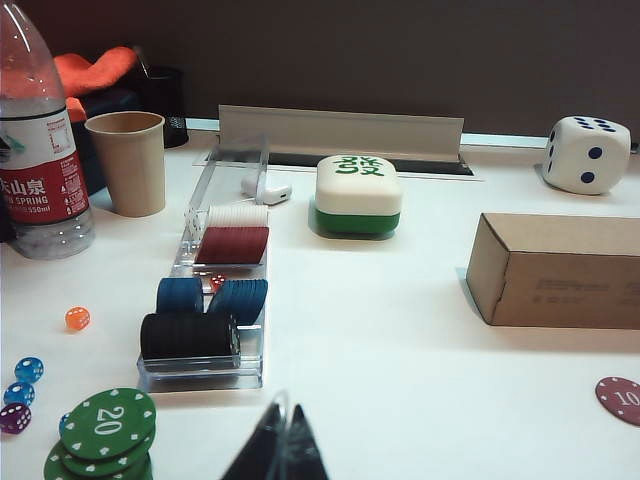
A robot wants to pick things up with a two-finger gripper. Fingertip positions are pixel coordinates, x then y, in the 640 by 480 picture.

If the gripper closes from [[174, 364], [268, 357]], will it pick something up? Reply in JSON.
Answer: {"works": false, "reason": "finger_hits_object"}

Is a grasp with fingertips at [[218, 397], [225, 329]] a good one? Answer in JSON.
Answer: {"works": true}

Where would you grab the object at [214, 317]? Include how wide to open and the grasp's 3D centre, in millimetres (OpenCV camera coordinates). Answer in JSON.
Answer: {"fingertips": [[132, 365], [274, 353]], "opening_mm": 89, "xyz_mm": [-80, 77, 295]}

